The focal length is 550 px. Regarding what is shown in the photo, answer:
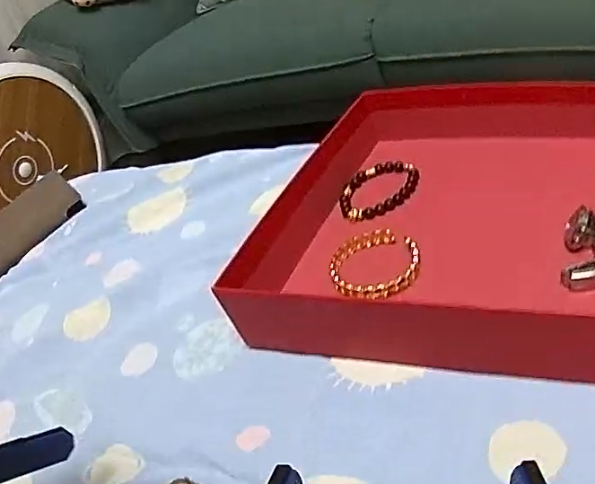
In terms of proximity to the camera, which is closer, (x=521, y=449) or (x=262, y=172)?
(x=521, y=449)

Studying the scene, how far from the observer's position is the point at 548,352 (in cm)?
22.3

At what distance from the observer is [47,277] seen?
0.527 meters

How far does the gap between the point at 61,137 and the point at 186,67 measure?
36.2 cm

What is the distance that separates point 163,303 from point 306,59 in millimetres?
750

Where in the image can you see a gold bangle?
(374,267)

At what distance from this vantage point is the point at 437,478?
22.0cm

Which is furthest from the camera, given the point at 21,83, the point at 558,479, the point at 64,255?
the point at 21,83

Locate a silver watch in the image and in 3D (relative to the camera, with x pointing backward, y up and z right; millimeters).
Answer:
(592, 255), at (-290, -4, 170)

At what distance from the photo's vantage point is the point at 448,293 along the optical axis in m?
0.308

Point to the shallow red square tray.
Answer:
[449, 336]

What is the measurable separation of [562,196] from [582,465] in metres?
0.201

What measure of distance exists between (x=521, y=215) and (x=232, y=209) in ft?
0.800

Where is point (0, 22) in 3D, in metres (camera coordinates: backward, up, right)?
(-1.454, 0.704, -0.947)

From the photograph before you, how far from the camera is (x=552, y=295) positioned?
0.909ft

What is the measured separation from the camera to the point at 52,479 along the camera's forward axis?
0.305 meters

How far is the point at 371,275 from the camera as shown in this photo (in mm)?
343

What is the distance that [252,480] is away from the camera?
10.03 inches

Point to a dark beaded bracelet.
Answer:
(381, 190)

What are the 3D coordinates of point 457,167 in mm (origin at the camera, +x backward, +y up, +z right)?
(-409, 59, 120)

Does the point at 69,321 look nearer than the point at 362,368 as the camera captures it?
No
